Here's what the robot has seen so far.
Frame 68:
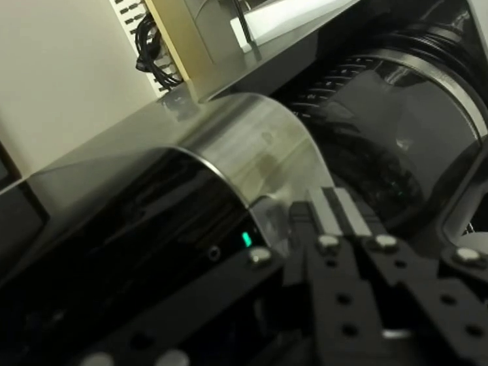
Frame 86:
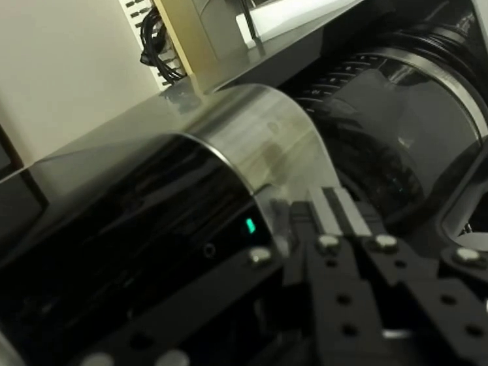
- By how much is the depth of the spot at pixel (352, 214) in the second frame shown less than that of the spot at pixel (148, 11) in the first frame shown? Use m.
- 0.425 m
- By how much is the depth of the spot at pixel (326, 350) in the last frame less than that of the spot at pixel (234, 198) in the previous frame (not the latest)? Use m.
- 0.077 m
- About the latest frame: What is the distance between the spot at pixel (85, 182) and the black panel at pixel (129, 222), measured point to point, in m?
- 0.025 m
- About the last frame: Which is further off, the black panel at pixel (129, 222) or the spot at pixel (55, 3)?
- The spot at pixel (55, 3)
